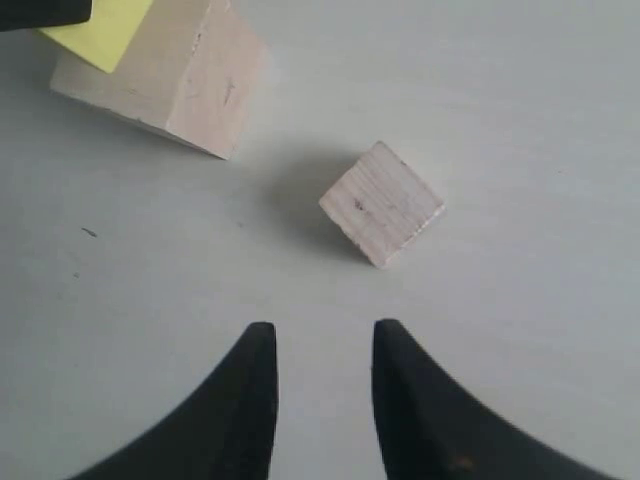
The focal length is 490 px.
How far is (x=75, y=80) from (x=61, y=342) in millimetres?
194

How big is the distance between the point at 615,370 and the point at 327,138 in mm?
215

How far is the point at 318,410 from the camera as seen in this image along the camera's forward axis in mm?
313

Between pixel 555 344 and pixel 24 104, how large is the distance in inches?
16.13

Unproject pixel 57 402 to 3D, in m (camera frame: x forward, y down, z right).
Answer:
(0.358, 0.130, -0.188)

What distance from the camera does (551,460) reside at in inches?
2.50

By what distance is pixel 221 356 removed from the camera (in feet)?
1.09

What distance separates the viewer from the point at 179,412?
0.259ft

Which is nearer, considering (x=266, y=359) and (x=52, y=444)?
(x=266, y=359)

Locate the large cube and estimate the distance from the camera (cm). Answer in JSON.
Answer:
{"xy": [165, 76], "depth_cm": 26.2}

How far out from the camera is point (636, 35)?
28.6 cm

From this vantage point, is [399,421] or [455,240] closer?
[399,421]

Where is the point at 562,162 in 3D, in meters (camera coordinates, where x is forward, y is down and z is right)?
(0.289, -0.034, 0.142)

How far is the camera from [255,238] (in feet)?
1.09

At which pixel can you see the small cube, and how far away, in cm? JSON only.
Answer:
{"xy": [383, 204], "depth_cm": 26.2}

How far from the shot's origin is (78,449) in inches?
13.81

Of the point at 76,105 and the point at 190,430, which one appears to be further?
the point at 76,105

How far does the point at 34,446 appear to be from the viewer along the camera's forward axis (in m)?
0.36

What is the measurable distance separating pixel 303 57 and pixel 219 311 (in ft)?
0.59
